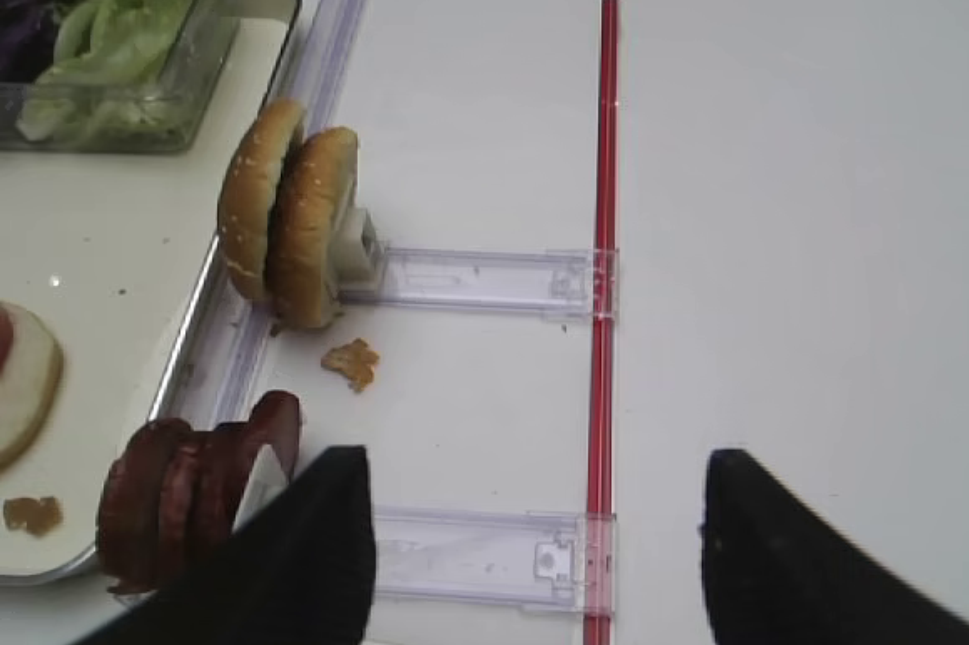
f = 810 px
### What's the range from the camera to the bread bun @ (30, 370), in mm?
358 millimetres

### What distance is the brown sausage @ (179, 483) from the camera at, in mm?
282 millimetres

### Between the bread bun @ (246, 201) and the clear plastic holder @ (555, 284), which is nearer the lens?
the bread bun

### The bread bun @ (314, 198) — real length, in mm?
87 millimetres

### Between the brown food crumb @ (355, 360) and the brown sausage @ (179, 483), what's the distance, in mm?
105 millimetres

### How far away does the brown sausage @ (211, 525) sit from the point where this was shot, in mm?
284 millimetres

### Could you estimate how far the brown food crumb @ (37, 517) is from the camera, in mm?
332 millimetres

